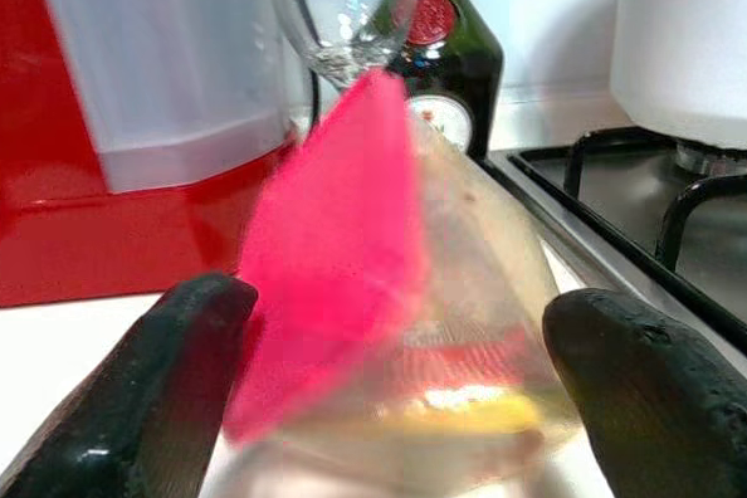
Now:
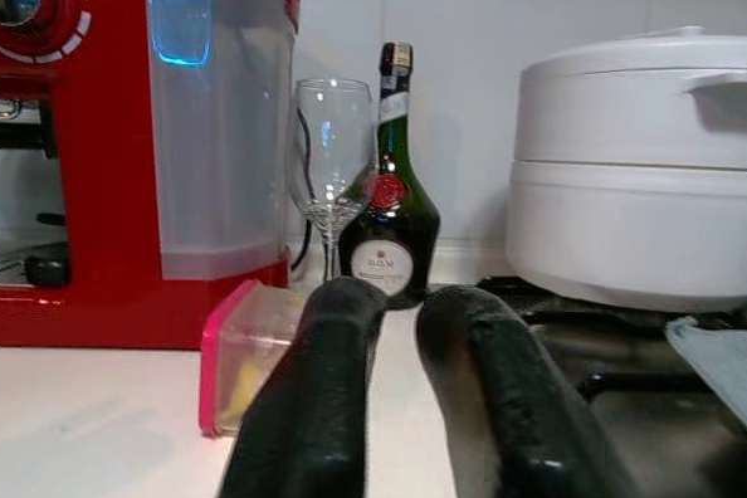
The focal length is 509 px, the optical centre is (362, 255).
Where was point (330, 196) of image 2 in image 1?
[346, 34]
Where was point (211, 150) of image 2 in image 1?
out of view
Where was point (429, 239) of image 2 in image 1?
[490, 88]
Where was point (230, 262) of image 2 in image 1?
[212, 152]
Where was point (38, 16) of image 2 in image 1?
out of view
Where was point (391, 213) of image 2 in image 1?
[436, 52]
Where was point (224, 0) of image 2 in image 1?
out of view
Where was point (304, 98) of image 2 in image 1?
out of view
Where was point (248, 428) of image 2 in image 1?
on the gripper
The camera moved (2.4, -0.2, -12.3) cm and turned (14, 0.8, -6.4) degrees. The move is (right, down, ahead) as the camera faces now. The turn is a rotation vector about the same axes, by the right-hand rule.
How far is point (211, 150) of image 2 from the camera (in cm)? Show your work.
Same point in image 1: out of view, so can't triangulate
Estimated depth ~ 33.8 cm
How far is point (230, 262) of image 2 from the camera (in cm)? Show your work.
Same point in image 1: (212, 152)
Lens distortion: small
Without the rotation = (212, 152) rotated by (-14, -0.8, 6.4) degrees = (213, 261)
Disparity in x = 213 - 230 = -17 px
Pixels from centre = 213 - 362 = -149 px
Depth = (focal length * move right - pixels from centre * move ahead) / disparity = (509 * 2.4 - (-149) * (-12.3)) / (-17) = (1221.6 - 1832.7) / (-17) = -611.1 / (-17) = 35.9 cm
